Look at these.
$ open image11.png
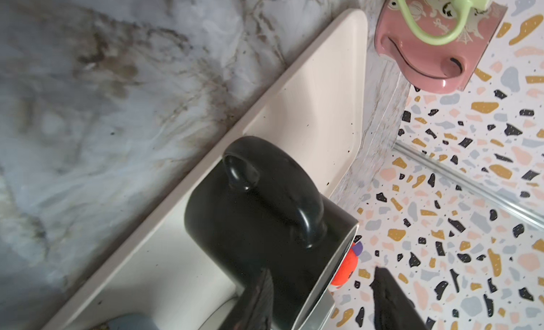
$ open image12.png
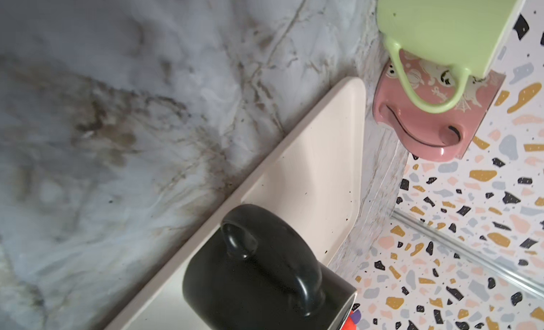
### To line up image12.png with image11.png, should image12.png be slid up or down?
up

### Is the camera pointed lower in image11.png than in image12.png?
yes

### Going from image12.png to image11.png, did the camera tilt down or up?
down

